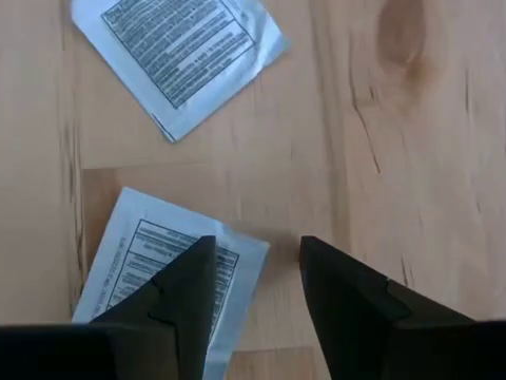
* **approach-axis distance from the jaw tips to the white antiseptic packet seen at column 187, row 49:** 26 mm
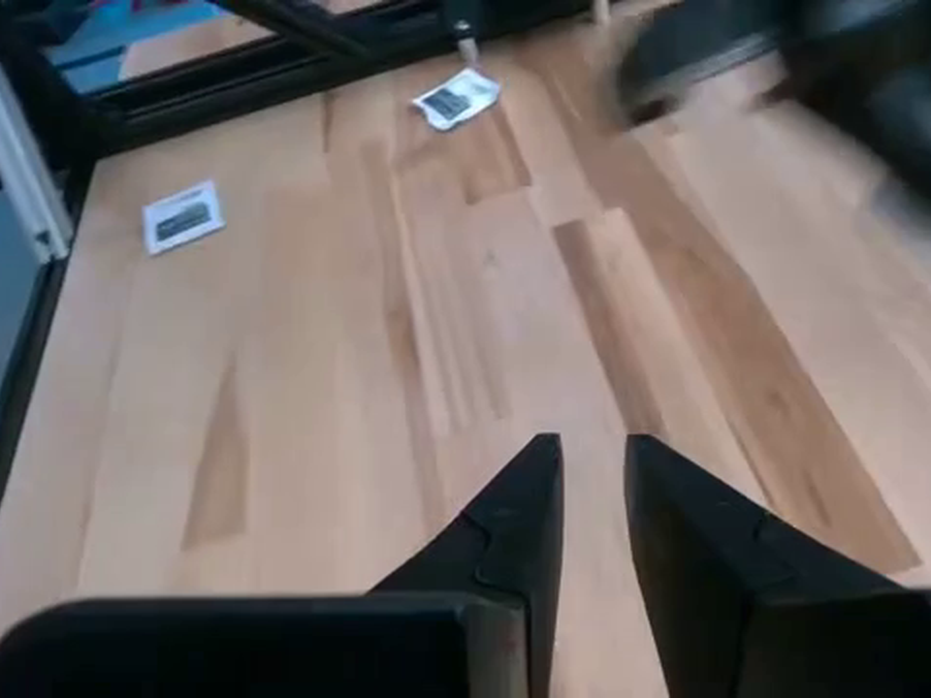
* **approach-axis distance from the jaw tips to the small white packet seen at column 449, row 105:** 384 mm
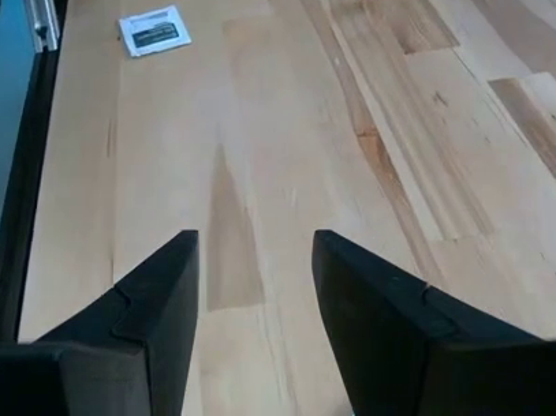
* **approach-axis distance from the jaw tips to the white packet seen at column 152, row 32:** 294 mm
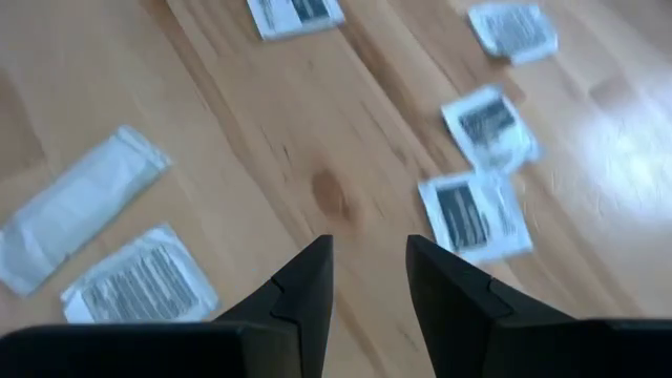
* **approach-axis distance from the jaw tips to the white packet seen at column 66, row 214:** 53 mm
